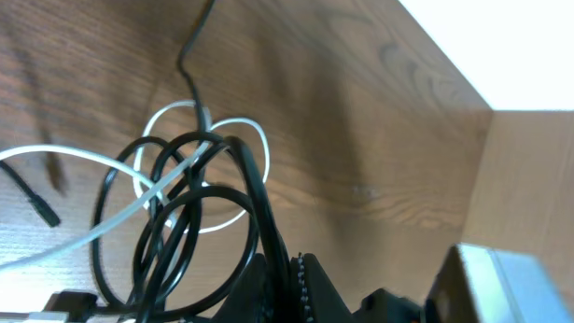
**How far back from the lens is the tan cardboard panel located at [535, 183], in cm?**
Around 72.9 cm

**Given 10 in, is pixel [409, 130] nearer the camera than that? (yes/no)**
No

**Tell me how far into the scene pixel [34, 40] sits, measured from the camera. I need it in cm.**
Around 21.0 cm

